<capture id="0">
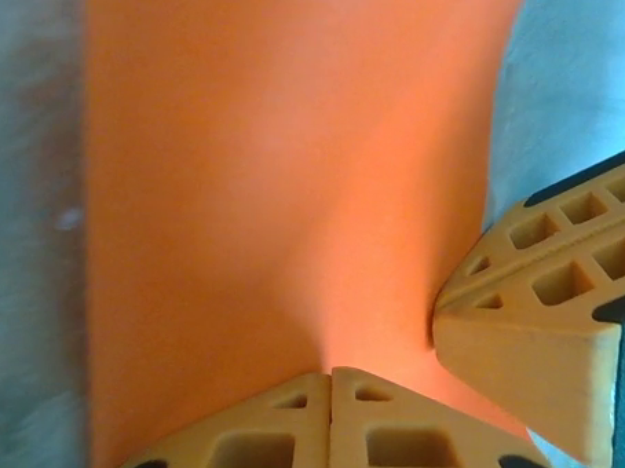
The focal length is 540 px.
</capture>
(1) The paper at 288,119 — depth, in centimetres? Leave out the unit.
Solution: 7.2
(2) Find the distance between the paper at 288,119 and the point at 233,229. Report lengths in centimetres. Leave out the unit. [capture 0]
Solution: 1.7
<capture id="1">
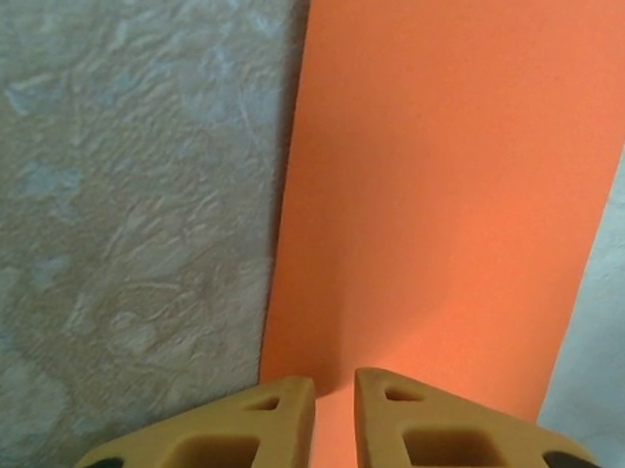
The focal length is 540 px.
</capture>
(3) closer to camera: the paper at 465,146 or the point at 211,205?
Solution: point at 211,205
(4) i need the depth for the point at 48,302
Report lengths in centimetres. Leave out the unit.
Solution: 6.2
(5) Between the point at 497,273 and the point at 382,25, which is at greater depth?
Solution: point at 497,273
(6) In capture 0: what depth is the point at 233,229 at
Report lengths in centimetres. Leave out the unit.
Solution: 7.1
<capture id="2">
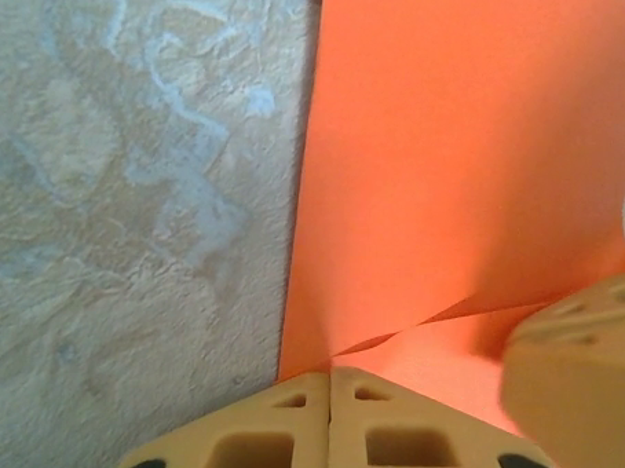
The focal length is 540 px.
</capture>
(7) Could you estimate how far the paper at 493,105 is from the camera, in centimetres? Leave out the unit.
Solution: 9.4
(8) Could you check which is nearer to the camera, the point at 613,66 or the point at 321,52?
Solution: point at 321,52
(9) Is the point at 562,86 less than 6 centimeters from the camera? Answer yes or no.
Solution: No
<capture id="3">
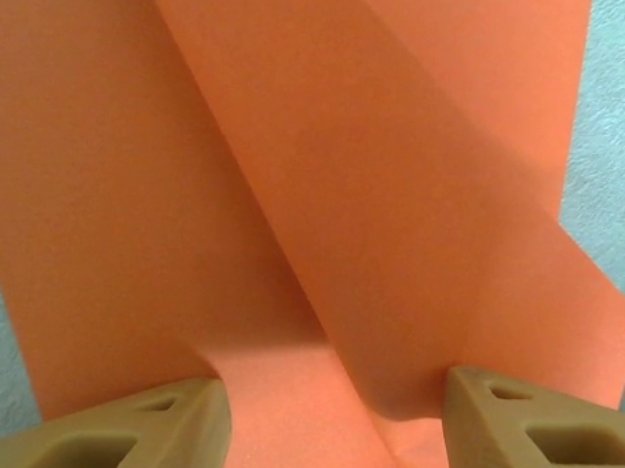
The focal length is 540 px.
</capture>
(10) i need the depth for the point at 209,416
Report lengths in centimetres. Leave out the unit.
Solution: 8.9
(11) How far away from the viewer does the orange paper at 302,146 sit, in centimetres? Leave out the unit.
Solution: 7.6
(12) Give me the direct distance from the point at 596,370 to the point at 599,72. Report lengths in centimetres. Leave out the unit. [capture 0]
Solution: 10.9
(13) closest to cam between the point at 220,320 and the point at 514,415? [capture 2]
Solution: point at 220,320
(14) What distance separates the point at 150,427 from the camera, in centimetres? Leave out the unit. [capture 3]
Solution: 7.4
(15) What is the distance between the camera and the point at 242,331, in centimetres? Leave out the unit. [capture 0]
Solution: 7.8
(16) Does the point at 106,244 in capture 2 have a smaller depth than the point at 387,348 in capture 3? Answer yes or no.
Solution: Yes
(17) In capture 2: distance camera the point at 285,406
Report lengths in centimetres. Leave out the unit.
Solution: 8.0
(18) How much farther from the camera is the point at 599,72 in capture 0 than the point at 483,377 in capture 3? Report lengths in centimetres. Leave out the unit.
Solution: 7.6
